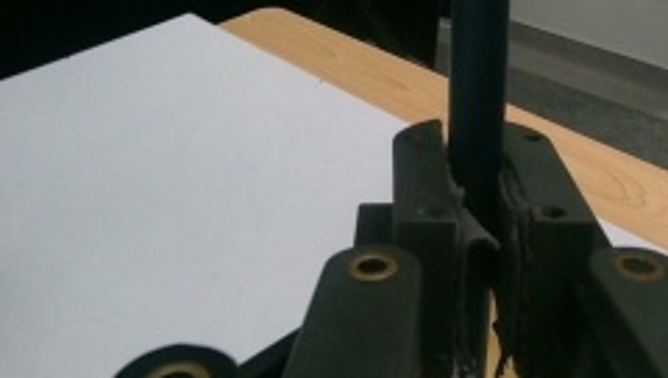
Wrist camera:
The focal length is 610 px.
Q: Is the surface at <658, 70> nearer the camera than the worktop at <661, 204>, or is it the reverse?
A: worktop at <661, 204>
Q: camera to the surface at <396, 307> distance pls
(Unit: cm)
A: 6.7
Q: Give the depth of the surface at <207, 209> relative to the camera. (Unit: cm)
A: 38.8
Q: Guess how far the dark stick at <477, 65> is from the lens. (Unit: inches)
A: 3.4
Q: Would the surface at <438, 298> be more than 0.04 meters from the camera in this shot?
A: yes
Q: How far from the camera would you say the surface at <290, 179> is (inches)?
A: 15.9
